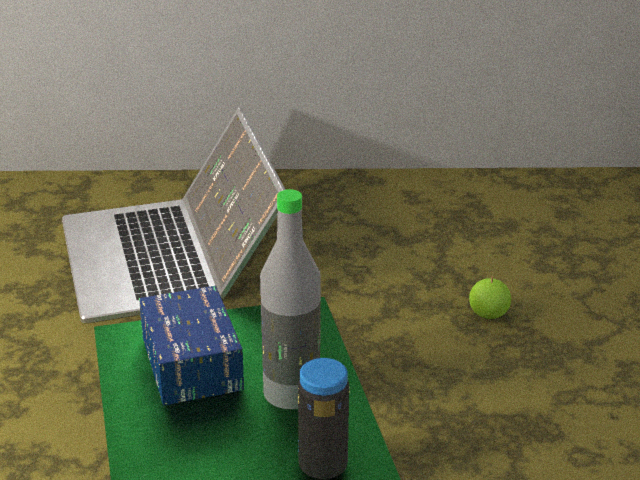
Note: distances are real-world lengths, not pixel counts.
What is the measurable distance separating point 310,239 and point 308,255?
0.454 m

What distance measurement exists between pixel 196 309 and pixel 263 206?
0.673 feet

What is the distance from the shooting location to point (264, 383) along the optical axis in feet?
4.980

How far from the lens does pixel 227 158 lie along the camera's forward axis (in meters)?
1.868

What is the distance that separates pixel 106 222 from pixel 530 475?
0.847m

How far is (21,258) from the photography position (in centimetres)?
182.3

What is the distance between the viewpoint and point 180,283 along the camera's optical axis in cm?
174.0

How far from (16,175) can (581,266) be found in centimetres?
100.4

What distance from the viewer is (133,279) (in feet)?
5.739

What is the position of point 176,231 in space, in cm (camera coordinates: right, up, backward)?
(-23.4, 1.4, -187.0)

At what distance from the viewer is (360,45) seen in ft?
6.440

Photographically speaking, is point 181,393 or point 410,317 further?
point 410,317

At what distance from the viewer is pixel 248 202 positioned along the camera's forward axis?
1743 mm

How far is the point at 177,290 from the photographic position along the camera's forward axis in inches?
67.86

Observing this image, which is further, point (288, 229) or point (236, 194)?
point (236, 194)

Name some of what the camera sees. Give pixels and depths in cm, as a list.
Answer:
- bottle (288,306): 142.2 cm
- laptop (176,232): 186.8 cm

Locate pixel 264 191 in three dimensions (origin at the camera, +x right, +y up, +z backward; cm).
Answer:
(-8.3, 7.2, -171.1)
